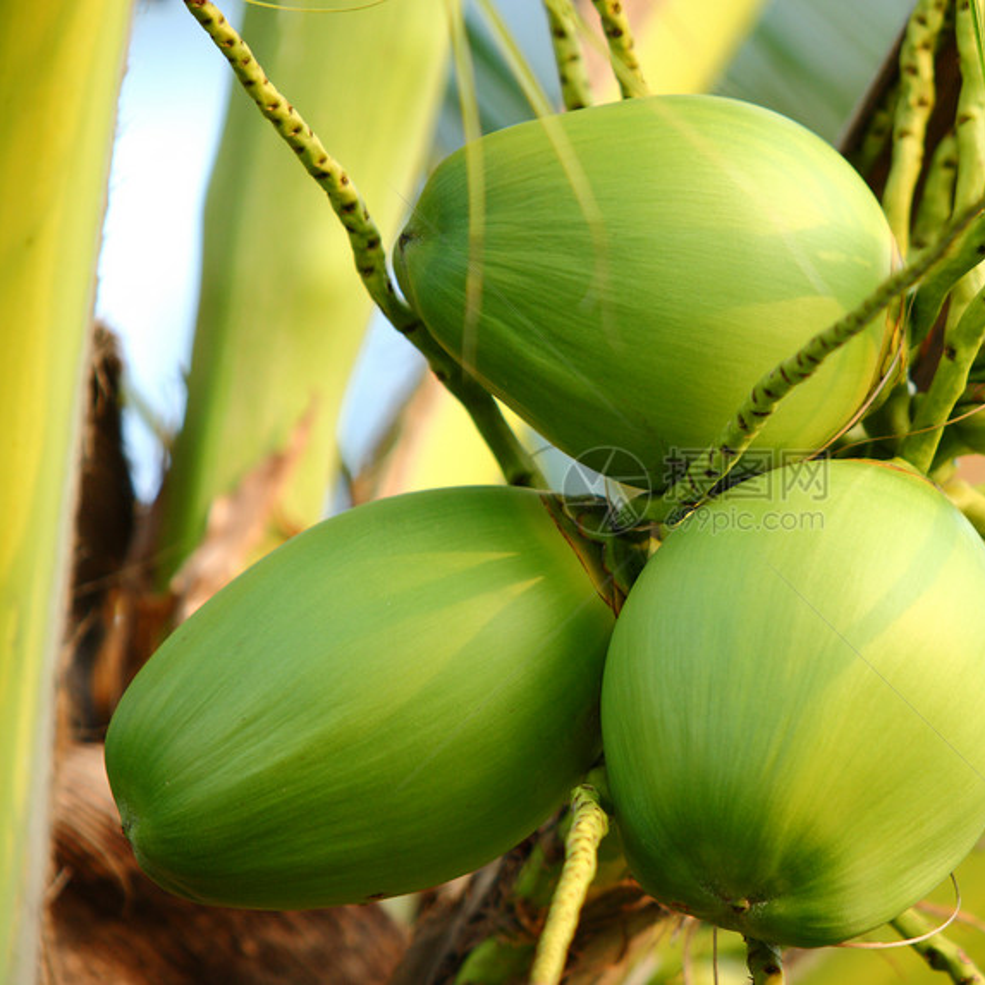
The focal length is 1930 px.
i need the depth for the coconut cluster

Approx. 79.8 cm

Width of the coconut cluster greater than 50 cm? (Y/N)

N

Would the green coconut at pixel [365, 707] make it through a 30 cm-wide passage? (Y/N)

Y

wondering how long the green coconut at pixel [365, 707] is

Approx. 21.8 cm

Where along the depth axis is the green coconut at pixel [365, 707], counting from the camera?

Approx. 77.5 cm

